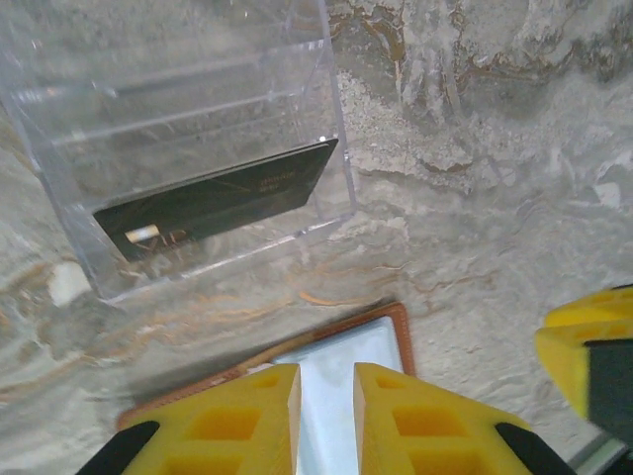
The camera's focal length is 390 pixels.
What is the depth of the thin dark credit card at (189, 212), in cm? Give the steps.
Actual size ≈ 8.7 cm
Endpoints: (110, 238), (321, 171)
Apparent size = √((321 − 110)² + (238 − 171)²) = 221 px
Distance from the camera = focal length × actual size ÷ apparent size = 390 × 8.7 ÷ 221 = 15.4 cm
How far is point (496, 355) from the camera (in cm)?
27.3
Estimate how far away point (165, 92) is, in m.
0.17
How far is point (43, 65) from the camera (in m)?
0.15
